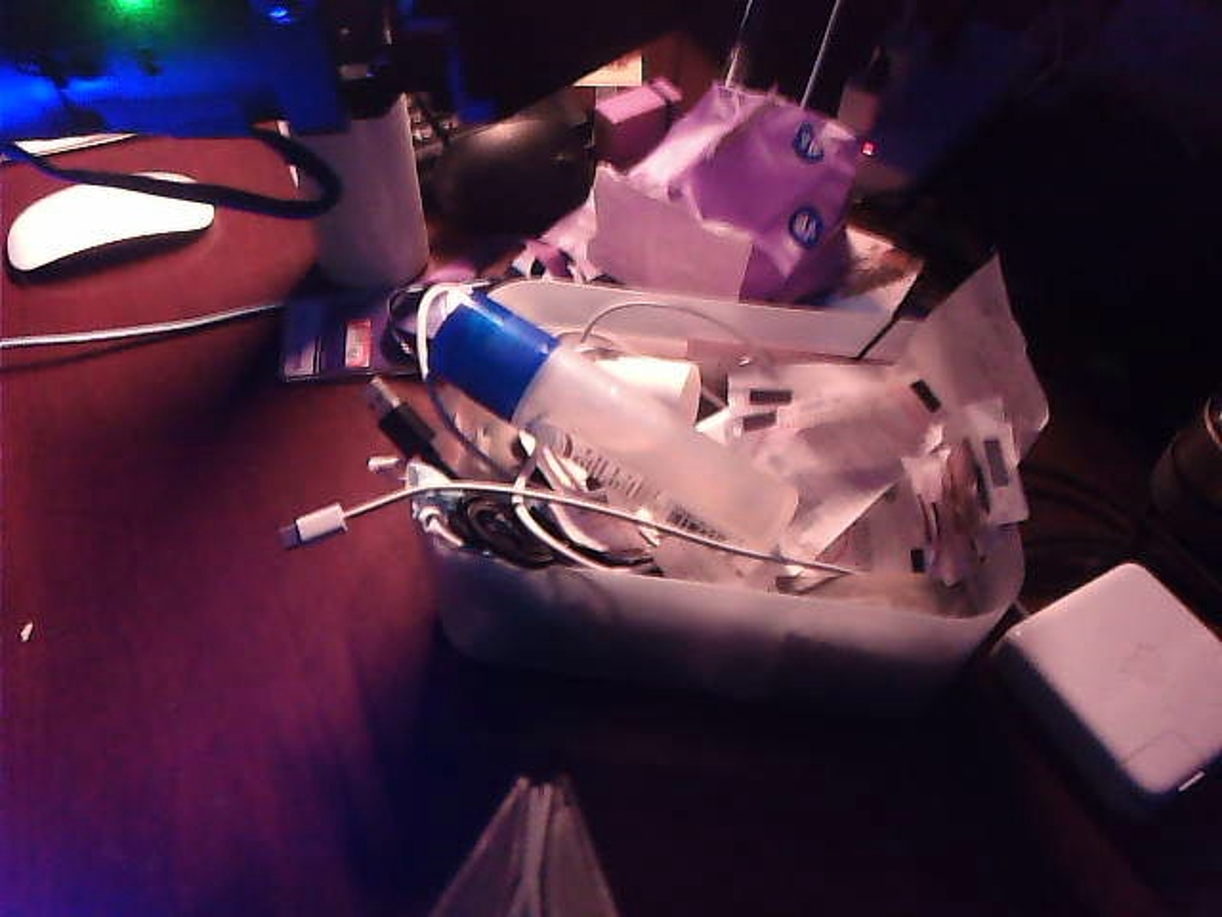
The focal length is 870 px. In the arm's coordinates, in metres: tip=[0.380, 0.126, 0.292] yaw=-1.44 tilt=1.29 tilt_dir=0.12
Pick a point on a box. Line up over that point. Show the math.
Box: pixel (726, 623)
Going straight down, the gripper lands: below the picture
Offset right in the picture: about 0.051 m
Offset up in the picture: about 0.129 m
Picture right, in the arm's axes = (cos(yaw), sin(yaw)) = (cos(-1.44), sin(-1.44)) = (0.130, -0.991)
Picture up, in the arm's axes = (-sin(yaw), cos(yaw)) = (0.991, 0.130)
Move = offset right * picture right + offset up * picture up = 0.051 * (0.130, -0.991) + 0.129 * (0.991, 0.130) = (0.134, -0.034) m
Goal = tip + move = (0.380, 0.126) + (0.134, -0.034) = (0.514, 0.092) m
Length of the move = sqrt(0.134^2 + (-0.034)^2) = 0.138 m
Lined up before moving (within 0.02 m)? 0.138 >= 0.02, so no
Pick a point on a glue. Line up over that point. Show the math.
Glue: pixel (602, 425)
Going straight down, the gripper lands: below the picture
Offset right in the picture: about 0.003 m
Offset up in the picture: about 0.189 m
Picture right, in the arm's axes = (cos(yaw), sin(yaw)) = (cos(-1.44), sin(-1.44)) = (0.130, -0.991)
Picture up, in the arm's axes = (-sin(yaw), cos(yaw)) = (0.991, 0.130)
Move = offset right * picture right + offset up * picture up = 0.003 * (0.130, -0.991) + 0.189 * (0.991, 0.130) = (0.188, 0.022) m
Goal = tip + move = (0.380, 0.126) + (0.188, 0.022) = (0.568, 0.148) m
Length of the move = sqrt(0.188^2 + 0.022^2) = 0.189 m
Lined up before moving (within 0.02 m)? 0.189 >= 0.02, so no
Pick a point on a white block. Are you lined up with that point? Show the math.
White block: pixel (1123, 677)
Going straight down, the gripper lands: below the picture
Offset right in the picture: about 0.213 m
Offset up in the picture: about 0.135 m
Picture right, in the arm's axes = (cos(yaw), sin(yaw)) = (cos(-1.44), sin(-1.44)) = (0.130, -0.991)
Picture up, in the arm's axes = (-sin(yaw), cos(yaw)) = (0.991, 0.130)
Move = offset right * picture right + offset up * picture up = 0.213 * (0.130, -0.991) + 0.135 * (0.991, 0.130) = (0.161, -0.194) m
Goal = tip + move = (0.380, 0.126) + (0.161, -0.194) = (0.541, -0.068) m
Length of the move = sqrt(0.161^2 + (-0.194)^2) = 0.252 m
Lined up (within 0.02 m)? 0.252 >= 0.02, so no
